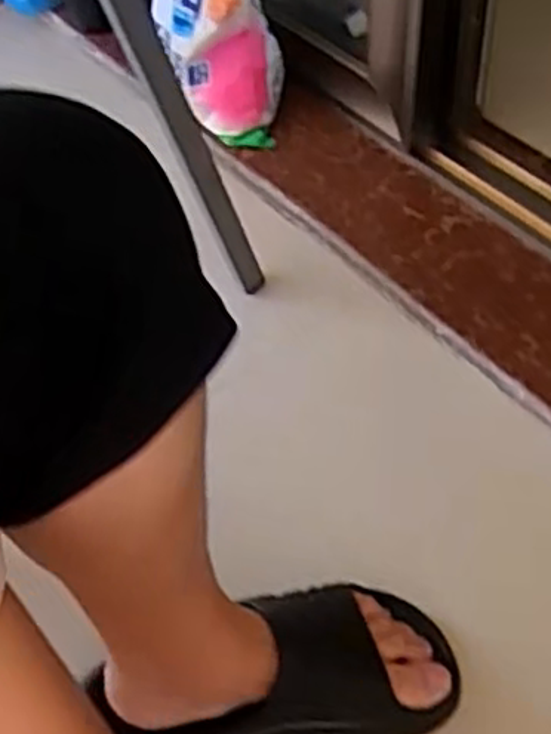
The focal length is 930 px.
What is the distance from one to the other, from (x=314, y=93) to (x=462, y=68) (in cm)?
16.8

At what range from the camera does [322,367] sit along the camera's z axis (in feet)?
2.847

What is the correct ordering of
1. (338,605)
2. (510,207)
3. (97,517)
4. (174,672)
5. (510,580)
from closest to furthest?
(97,517)
(174,672)
(338,605)
(510,580)
(510,207)

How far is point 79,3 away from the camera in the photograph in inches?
47.63

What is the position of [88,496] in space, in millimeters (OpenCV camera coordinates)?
(-80, 53, 398)

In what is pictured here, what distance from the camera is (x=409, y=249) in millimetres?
917

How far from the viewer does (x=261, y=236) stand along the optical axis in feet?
3.257

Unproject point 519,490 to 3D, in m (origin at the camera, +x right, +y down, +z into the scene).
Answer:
(0.195, 0.096, 0.790)

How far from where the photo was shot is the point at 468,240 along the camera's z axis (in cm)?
92.0

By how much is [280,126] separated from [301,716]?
24.81 inches

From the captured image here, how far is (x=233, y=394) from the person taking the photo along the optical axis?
2.799ft

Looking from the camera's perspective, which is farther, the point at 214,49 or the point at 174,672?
the point at 214,49

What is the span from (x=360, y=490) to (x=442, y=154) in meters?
0.387

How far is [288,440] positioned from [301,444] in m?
0.012

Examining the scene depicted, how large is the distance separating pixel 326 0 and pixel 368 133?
0.528 ft

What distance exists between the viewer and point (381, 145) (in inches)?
39.74

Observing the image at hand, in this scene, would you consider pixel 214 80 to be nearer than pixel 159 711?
No

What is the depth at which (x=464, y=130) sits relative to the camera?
40.07 inches

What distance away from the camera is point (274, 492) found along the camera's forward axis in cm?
82.5

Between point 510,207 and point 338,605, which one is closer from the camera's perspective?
point 338,605

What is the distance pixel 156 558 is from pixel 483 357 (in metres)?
0.445

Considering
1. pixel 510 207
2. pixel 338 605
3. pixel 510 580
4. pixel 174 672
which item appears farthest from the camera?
pixel 510 207

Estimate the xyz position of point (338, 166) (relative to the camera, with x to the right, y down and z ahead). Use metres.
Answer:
(0.068, -0.219, 0.997)
